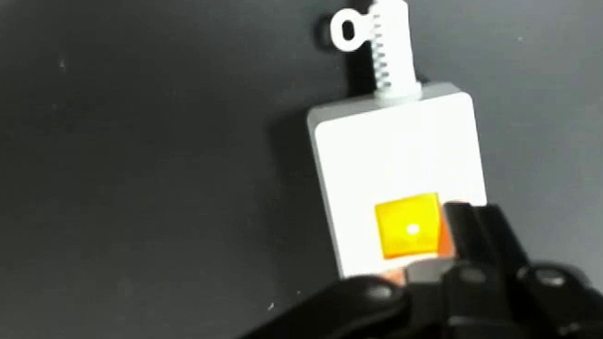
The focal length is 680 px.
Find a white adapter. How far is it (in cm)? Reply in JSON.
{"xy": [395, 145], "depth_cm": 20.7}
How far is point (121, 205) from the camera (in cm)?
23.7
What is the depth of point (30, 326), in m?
0.24
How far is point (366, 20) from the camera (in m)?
0.22
